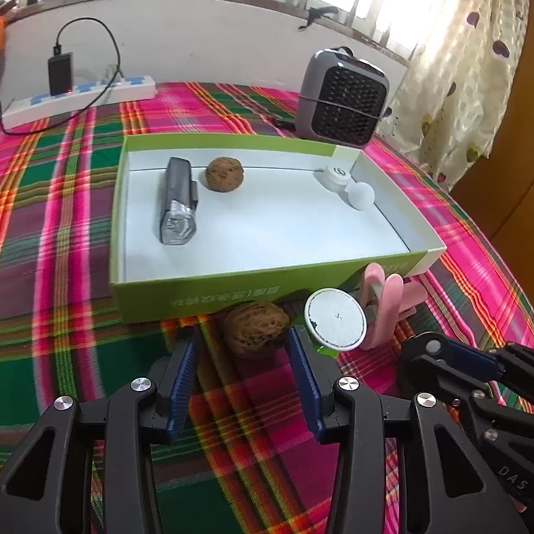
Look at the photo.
Operator: To centre the pink clip, which direction would be counterproductive to pan, left or right?
Robot: Left
Operator: After releasing the grey fan heater, which way in the camera image should the wrist move to get to the brown walnut, right or left?
Robot: Left
Operator: A vertical partition drawn in the image halfway between the charger and the grey fan heater splits the picture in two. Which part holds the grey fan heater: left or right?
Robot: Right
Operator: Tapping the charger on its left side as the camera sees it: will that move the charger away from the brown walnut?
Robot: No
Operator: Moving your eyes downward from the top of the picture, which do you hit first: the grey fan heater or the brown walnut?
Robot: The grey fan heater
Operator: To drag the pink clip toward the middle of the image, which side of it do you hold, right or left?
Robot: Left
